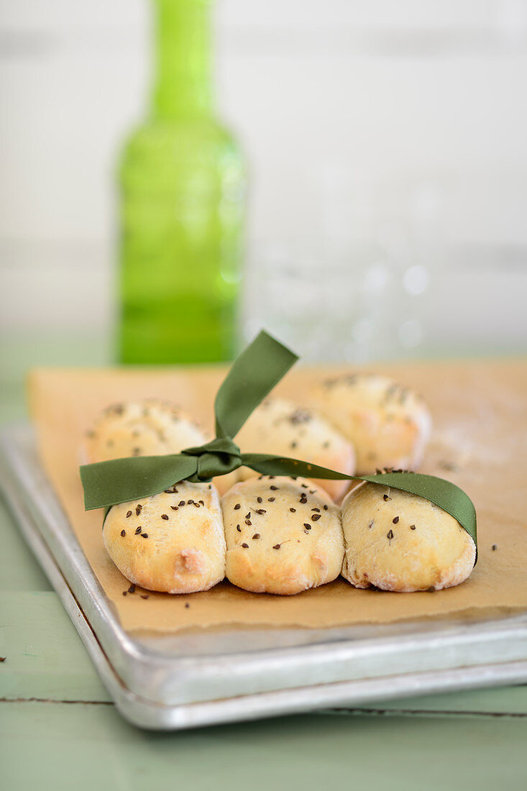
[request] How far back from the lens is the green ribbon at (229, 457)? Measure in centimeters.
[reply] About 55.0 centimeters
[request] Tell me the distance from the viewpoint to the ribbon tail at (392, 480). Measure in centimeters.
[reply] About 52.9 centimeters
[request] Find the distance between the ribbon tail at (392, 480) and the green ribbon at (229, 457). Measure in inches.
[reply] About 2.8 inches
